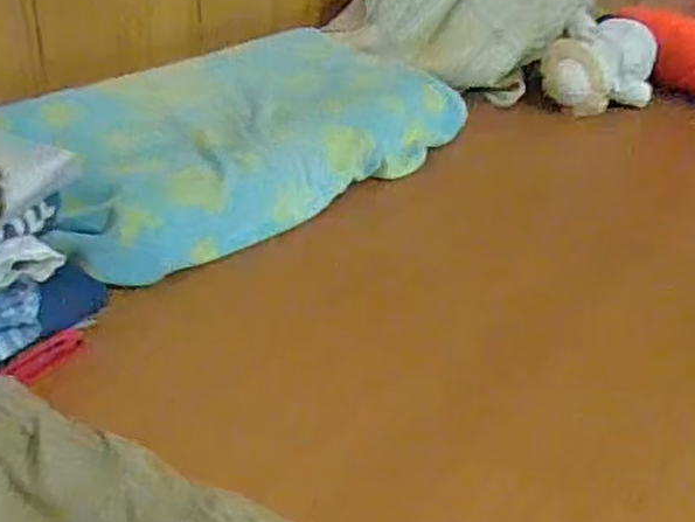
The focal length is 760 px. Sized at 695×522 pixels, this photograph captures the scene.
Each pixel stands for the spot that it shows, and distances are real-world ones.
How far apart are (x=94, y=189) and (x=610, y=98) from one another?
0.871 m

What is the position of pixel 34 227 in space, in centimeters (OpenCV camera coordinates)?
(-25.0, -2.7, 59.9)

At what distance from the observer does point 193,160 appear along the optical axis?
30.85 inches

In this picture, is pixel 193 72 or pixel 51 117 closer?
pixel 51 117

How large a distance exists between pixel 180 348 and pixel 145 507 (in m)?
0.234

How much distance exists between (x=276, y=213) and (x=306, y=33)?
40.9cm

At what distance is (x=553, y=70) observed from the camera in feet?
4.033

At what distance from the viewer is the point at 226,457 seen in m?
0.687

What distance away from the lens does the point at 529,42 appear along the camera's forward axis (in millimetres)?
1236

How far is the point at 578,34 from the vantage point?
4.040 feet

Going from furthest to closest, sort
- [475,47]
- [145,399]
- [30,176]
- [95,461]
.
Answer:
[475,47] > [145,399] > [30,176] > [95,461]

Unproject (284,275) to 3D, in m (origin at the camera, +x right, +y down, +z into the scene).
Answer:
(-0.064, 0.014, 0.766)

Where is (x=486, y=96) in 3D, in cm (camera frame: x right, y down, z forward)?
(22.1, -26.2, 122.1)

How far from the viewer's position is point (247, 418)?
70.0 cm

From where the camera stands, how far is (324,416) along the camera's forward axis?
2.361ft

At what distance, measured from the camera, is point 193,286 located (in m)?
0.717

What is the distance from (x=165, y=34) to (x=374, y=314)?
54.7cm

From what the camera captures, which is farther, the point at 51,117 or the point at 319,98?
the point at 319,98

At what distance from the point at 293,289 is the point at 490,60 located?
0.627 m

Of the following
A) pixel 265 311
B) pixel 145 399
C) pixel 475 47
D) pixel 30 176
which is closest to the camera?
pixel 30 176

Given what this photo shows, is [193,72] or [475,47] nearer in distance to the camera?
[193,72]

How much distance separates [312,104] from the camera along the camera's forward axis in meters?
0.938

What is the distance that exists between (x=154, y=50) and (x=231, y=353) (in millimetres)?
535
